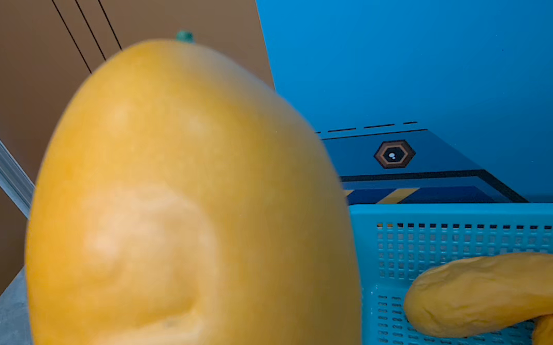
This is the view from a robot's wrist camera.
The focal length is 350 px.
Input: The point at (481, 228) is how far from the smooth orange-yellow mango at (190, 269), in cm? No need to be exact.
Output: about 43 cm
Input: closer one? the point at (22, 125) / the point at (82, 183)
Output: the point at (82, 183)
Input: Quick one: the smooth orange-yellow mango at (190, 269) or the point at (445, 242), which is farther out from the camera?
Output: the point at (445, 242)
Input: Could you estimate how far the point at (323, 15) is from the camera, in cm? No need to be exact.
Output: about 41 cm
